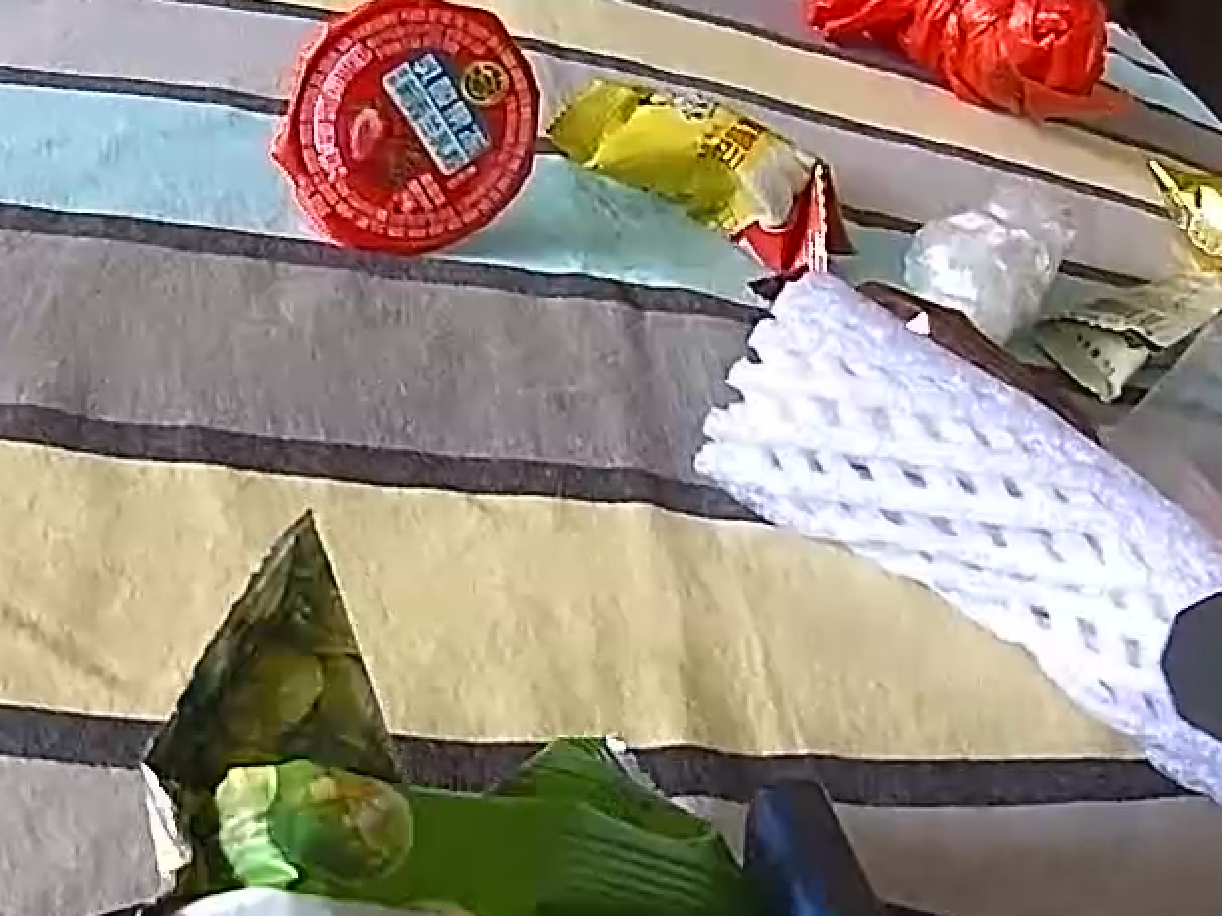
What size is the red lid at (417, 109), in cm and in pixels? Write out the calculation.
True size ≈ 4.7 cm
Edges: (370, 251), (452, 4)
Apparent size = √((452 − 370)² + (251 − 4)²) = 260 px
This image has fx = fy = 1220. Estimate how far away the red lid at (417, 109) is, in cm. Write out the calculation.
Distance from the camera = focal length × true size ÷ apparent size = 1220 × 4.7 ÷ 260 = 22.1 cm
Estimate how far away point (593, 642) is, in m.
0.166
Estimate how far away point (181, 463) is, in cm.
16.9
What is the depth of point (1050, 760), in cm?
17.3
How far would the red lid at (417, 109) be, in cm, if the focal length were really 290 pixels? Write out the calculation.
Distance from the camera = focal length × true size ÷ apparent size = 290 × 4.7 ÷ 260 = 5.2 cm
